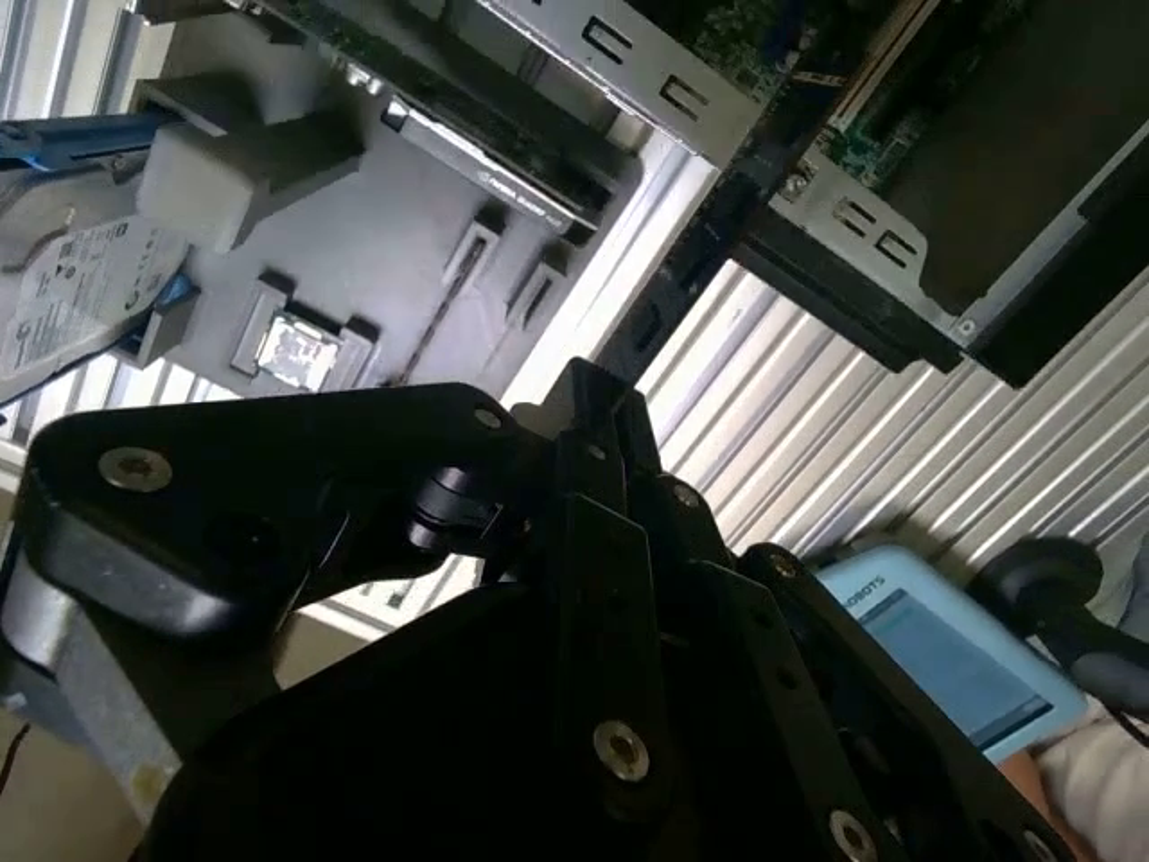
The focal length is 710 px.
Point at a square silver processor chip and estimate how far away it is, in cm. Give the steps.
Position in the image: (297, 354)
Edge pixels: (264, 337), (329, 369)
Size in pixels = sqrt((329 - 264)^2 + (369 - 337)^2) = 72 px
Physical size ≈ 3.5 cm
Distance = focal length * physical size / size in pixels = 710 * 3.5 / 72 = 34.5 cm
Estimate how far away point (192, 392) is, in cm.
39.1
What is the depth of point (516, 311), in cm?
34.5
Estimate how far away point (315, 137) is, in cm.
29.4
